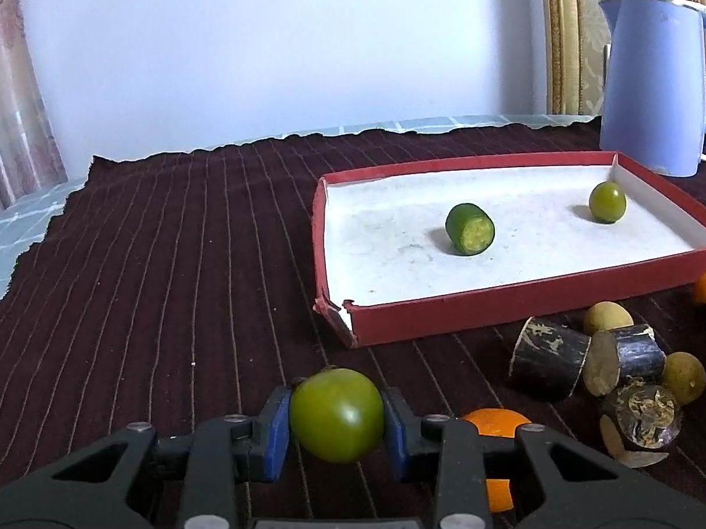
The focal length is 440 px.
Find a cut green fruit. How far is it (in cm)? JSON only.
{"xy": [471, 230], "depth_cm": 29.6}
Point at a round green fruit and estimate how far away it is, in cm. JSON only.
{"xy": [334, 414], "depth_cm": 13.0}
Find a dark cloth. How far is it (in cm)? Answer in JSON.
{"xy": [163, 301], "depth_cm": 30.8}
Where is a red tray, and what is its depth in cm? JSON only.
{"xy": [393, 280], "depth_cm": 29.3}
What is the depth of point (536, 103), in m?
0.806
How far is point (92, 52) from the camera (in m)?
0.835
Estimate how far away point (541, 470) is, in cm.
7.3
